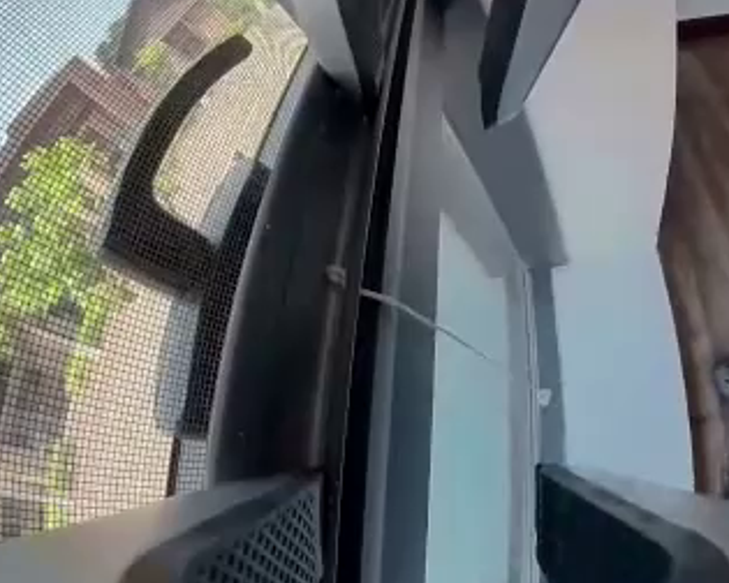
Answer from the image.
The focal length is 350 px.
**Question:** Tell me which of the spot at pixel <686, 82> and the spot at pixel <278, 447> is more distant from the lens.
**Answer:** the spot at pixel <686, 82>

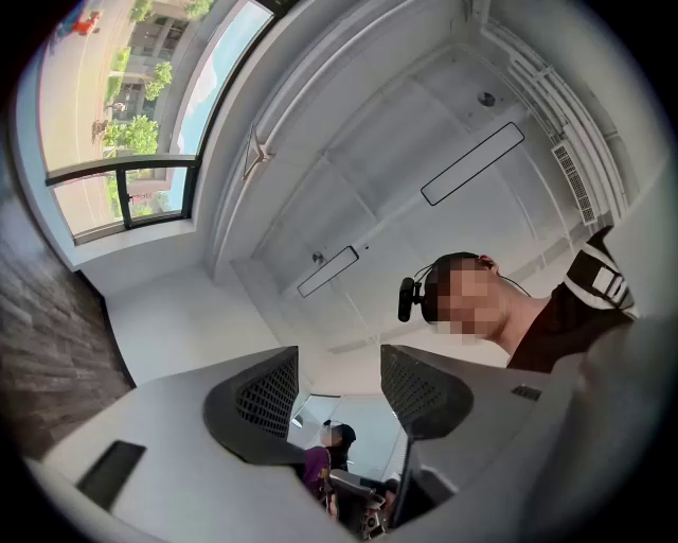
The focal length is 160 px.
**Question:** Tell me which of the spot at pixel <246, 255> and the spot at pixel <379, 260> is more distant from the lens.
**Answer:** the spot at pixel <246, 255>

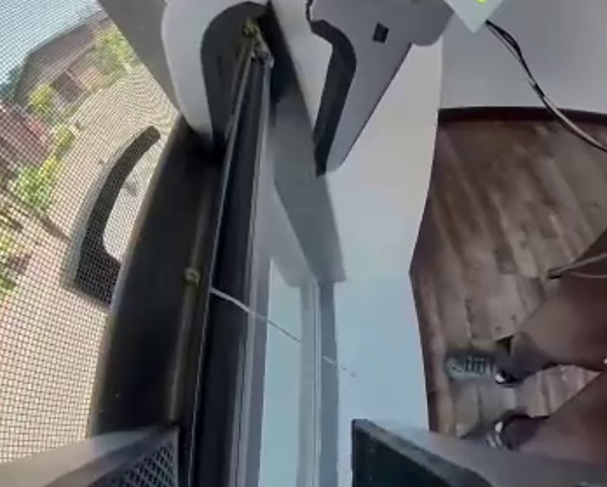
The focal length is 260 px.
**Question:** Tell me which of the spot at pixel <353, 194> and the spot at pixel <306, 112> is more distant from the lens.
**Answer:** the spot at pixel <353, 194>

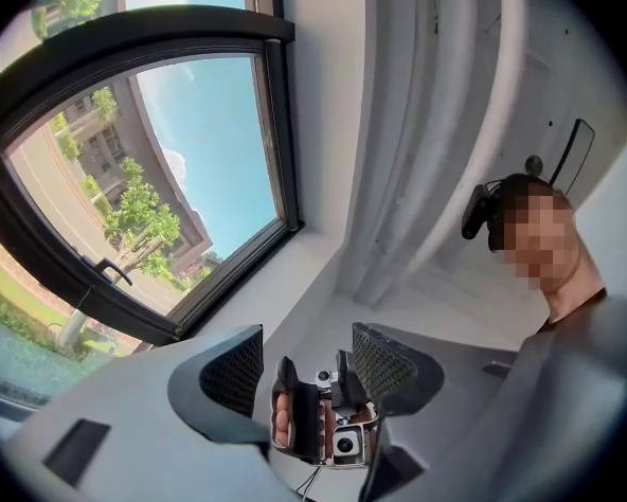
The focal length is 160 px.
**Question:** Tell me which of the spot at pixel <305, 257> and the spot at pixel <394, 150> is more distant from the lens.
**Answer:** the spot at pixel <305, 257>

